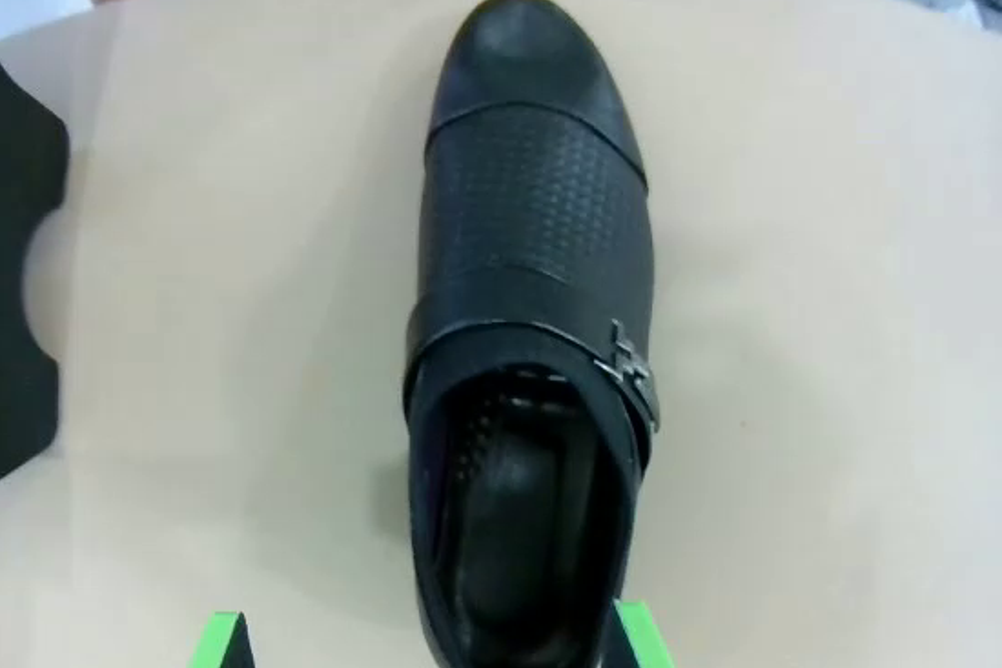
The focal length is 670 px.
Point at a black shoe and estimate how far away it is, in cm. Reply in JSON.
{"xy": [531, 403], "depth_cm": 18.8}
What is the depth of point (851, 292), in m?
0.245
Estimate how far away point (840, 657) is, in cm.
26.2
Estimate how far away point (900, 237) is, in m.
0.238
